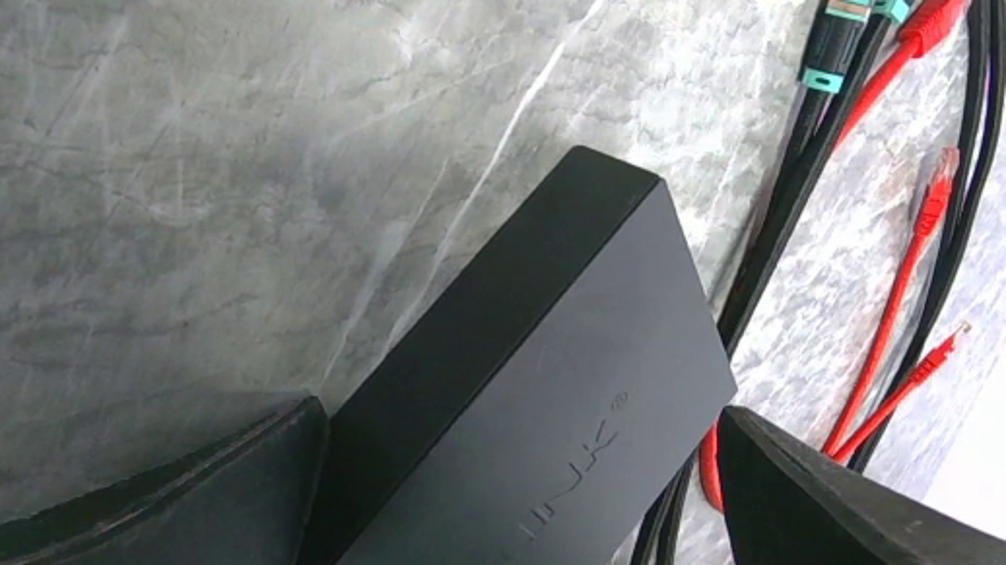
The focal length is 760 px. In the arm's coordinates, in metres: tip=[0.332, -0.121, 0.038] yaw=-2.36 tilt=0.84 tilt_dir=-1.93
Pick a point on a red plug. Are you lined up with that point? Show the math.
Red plug: pixel (938, 12)
Going straight down, the gripper lands at: (496, 407)
Error right in the image ≈ 0.221 m
Error up in the image ≈ 0.048 m
Image right, in the arm's axes = (cos(yaw), sin(yaw)) = (cos(-2.36), sin(-2.36)) = (-0.710, -0.704)
Image up, in the arm's axes = (-sin(yaw), cos(yaw)) = (0.704, -0.710)
Move = error right × image right + error up × image up = 0.221 × (-0.710, -0.704) + 0.048 × (0.704, -0.710) = (-0.123, -0.190) m
New position = tip + move = (0.332, -0.121) + (-0.123, -0.190) = (0.209, -0.311) m
Distance to move = √((-0.123)² + (-0.190)²) = 0.226 m
Lined up (within 0.02 m)? 0.226 ≥ 0.02, so no
